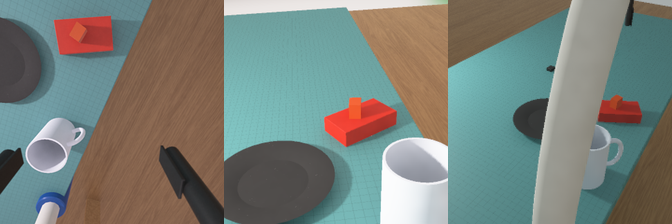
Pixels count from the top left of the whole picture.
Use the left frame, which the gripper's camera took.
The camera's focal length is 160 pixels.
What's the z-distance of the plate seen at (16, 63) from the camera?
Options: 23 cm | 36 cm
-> 36 cm
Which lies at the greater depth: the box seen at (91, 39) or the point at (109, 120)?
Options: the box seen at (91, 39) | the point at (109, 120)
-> the point at (109, 120)
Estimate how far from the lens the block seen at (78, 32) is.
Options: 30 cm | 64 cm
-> 30 cm
